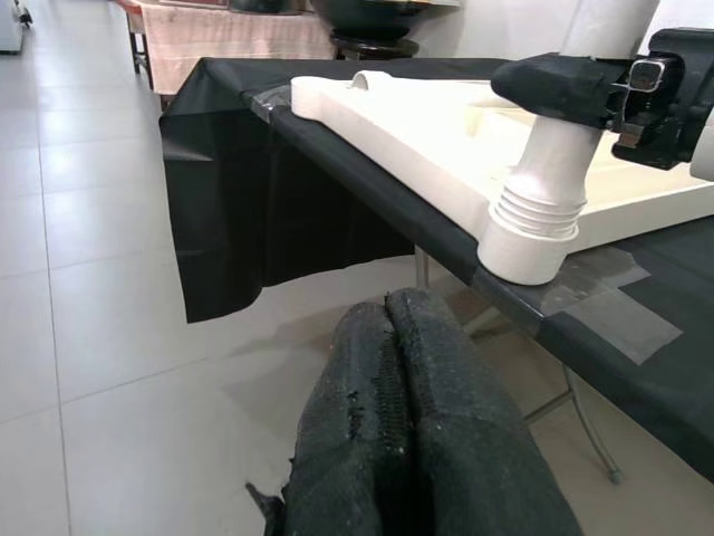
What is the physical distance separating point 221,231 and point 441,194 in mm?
546

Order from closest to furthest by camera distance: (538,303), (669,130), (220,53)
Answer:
(669,130) → (538,303) → (220,53)

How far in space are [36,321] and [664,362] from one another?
4.017 feet

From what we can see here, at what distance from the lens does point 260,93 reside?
0.58 metres

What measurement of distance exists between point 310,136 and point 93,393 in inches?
29.62

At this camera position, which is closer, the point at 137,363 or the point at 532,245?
the point at 532,245

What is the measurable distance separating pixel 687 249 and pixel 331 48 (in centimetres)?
118.4

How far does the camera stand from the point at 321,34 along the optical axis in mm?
1295

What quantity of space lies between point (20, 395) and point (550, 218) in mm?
1033

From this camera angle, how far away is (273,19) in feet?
3.96

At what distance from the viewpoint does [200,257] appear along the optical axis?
2.729ft

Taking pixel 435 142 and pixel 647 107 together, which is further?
pixel 435 142

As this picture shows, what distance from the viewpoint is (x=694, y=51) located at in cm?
19.8

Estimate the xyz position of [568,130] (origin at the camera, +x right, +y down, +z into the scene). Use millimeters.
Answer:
(114, -76, 244)

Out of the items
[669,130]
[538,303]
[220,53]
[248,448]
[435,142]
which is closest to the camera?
[669,130]

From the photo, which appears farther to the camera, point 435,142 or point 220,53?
point 220,53

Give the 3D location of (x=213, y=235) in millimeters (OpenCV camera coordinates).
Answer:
(-265, -61, 812)

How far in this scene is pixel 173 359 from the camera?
0.99 m

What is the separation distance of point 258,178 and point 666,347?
0.67 meters

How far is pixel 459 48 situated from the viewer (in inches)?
46.52

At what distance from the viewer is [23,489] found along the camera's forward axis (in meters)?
0.74

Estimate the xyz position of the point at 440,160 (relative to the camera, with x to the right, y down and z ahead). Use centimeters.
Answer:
(6.4, -8.7, 36.2)

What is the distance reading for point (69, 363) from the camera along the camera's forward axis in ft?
3.13
